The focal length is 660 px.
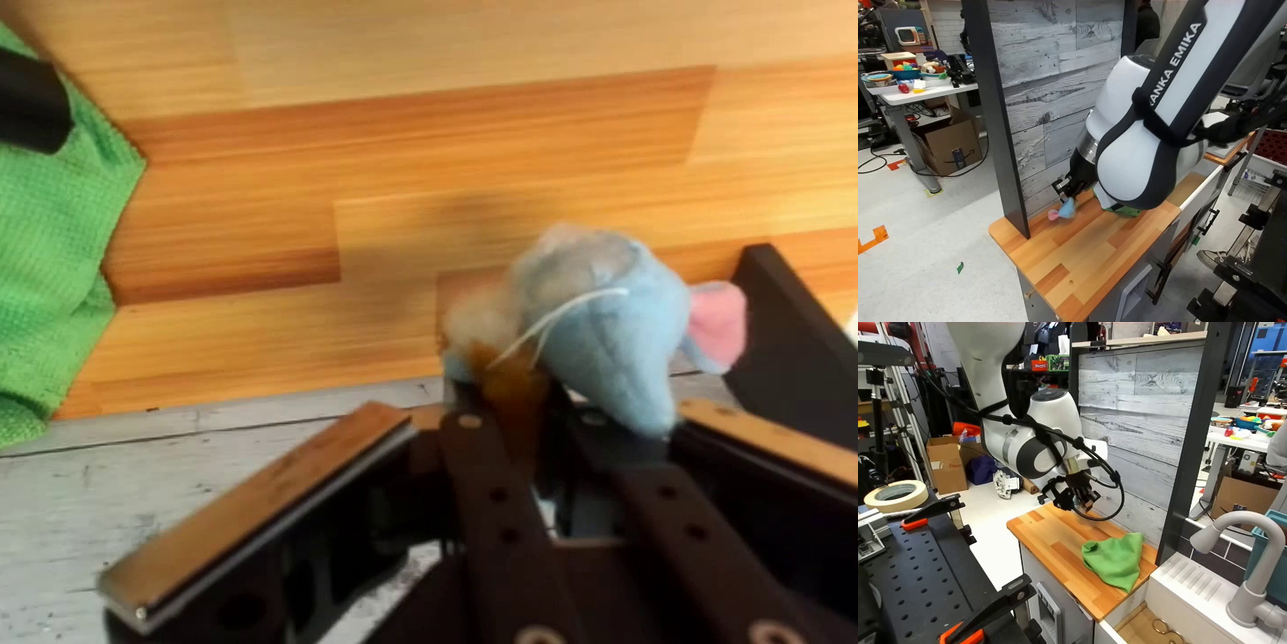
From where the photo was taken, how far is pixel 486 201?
195 millimetres

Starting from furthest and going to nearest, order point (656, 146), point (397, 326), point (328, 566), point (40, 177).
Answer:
point (397, 326), point (656, 146), point (40, 177), point (328, 566)

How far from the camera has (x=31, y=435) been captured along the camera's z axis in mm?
214

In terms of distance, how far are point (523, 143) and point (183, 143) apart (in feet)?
0.299

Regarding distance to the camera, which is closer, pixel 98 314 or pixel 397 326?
pixel 98 314

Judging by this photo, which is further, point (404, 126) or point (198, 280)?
point (198, 280)

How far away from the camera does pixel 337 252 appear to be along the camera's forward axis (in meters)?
0.199

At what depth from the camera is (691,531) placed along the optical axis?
9.2 centimetres

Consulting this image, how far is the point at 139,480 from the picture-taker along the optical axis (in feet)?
0.706

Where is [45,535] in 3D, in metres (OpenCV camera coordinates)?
(-0.121, 0.068, 0.202)

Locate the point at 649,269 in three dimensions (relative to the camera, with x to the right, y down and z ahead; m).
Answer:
(0.044, -0.011, 0.135)

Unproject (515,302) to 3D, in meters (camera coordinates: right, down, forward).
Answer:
(0.019, -0.004, 0.145)

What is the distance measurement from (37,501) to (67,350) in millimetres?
52

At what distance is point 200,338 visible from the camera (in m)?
0.213

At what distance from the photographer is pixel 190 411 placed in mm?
232

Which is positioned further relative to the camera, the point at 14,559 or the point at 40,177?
the point at 14,559

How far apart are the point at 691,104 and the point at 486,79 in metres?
0.059

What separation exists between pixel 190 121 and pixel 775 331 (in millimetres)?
189

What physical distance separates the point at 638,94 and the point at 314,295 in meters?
0.110

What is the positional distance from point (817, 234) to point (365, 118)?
6.22 inches

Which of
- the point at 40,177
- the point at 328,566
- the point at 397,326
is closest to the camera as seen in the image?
the point at 328,566

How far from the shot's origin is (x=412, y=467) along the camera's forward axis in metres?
0.120

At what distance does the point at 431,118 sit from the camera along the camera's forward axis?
17.4cm
